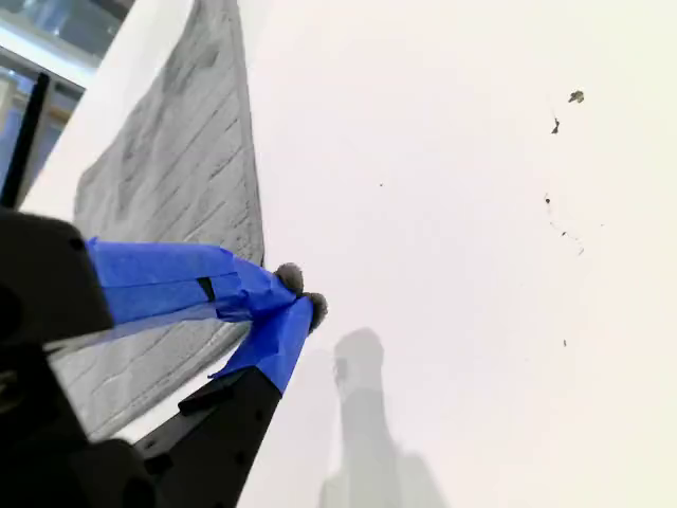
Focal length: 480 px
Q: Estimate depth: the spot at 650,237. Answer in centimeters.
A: 9.8 centimeters
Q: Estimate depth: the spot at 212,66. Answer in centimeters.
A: 30.6 centimeters
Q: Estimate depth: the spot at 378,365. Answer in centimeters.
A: 14.0 centimeters
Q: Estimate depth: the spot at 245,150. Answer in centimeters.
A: 24.1 centimeters
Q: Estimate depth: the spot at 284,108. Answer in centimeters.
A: 22.3 centimeters
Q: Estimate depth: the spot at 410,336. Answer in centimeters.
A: 13.4 centimeters
